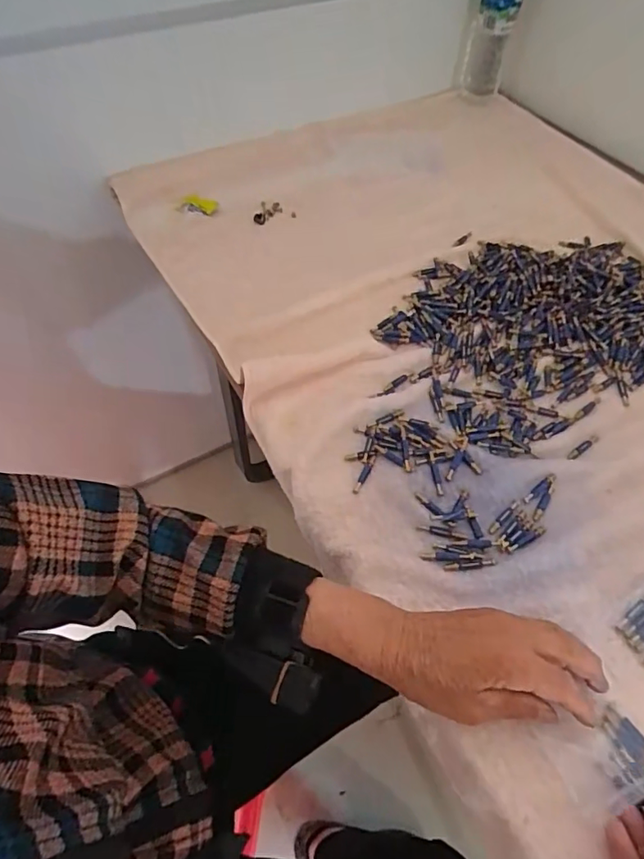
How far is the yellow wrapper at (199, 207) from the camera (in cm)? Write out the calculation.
Edge pixels: (181, 201), (218, 209)
Physical span: about 4.9 cm
Span in pixels = sqrt((218 - 181)^2 + (209 - 201)^2) = 38 px
Focal length: about 510 px
Distance = focal length * physical span / span in pixels = 510 * 4.9 / 38 = 65.8 cm
